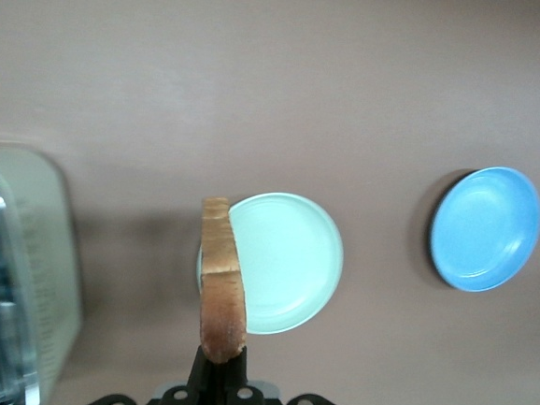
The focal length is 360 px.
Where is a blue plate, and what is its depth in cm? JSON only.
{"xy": [485, 224], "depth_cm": 57.5}
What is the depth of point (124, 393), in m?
0.505
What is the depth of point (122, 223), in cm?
45.6
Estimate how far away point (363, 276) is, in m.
0.552
